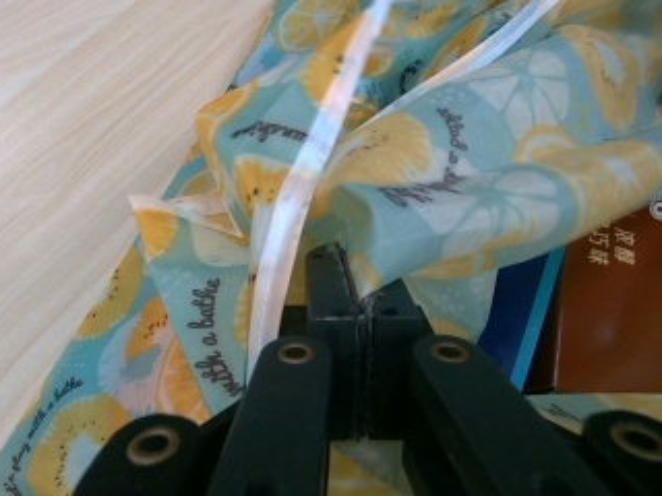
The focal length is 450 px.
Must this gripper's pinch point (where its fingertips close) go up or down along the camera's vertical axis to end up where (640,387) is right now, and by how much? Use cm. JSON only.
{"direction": "down", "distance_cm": 4.5}

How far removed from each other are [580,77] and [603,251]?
0.230 feet

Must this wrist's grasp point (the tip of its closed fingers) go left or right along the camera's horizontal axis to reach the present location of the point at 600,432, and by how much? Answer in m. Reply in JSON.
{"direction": "right", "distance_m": 0.031}

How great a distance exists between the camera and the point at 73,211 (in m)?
0.225

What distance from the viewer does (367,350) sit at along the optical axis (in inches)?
3.24

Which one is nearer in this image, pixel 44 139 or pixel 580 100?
pixel 580 100

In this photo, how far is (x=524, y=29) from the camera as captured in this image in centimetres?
18.3

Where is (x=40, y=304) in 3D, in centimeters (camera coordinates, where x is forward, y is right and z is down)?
(20.8, -14.0, 2.7)

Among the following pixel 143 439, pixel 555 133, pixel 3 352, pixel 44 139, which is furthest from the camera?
pixel 44 139

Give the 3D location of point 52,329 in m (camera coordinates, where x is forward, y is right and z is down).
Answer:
(0.205, -0.132, 0.039)

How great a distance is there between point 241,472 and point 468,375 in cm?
3.6

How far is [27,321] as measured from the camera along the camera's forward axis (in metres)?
0.205

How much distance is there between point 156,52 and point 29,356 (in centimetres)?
18.2

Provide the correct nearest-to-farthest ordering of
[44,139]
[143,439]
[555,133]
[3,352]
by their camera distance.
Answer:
1. [143,439]
2. [555,133]
3. [3,352]
4. [44,139]

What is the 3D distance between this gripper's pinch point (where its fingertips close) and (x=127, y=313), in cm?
12.5

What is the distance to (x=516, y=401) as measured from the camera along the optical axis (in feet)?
0.201

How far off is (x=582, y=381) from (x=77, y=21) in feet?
1.062

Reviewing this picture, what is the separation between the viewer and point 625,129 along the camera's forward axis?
18.7 centimetres

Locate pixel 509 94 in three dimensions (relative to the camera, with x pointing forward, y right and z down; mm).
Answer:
(159, 62, -54)

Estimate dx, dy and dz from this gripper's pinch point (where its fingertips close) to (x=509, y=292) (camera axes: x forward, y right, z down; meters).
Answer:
(0.071, 0.068, 0.010)

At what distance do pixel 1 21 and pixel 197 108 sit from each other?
134mm

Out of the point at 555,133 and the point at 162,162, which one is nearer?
the point at 555,133

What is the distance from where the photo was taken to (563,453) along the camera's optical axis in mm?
52

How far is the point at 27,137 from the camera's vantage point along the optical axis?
235 millimetres

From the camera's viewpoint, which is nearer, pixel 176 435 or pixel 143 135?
pixel 176 435

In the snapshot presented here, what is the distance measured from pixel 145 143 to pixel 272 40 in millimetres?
93

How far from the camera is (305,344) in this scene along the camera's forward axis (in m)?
0.075
